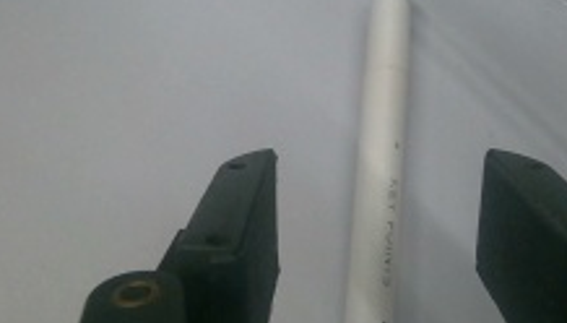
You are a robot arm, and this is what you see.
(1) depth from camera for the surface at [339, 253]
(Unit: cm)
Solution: 15.7 cm
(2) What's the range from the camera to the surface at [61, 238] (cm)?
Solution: 17.5 cm
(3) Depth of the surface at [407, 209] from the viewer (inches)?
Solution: 6.2 in
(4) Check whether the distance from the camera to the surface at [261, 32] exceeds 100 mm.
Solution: Yes
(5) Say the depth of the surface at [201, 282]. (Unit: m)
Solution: 0.072 m
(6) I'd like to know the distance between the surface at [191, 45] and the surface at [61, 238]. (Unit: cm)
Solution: 7.2 cm
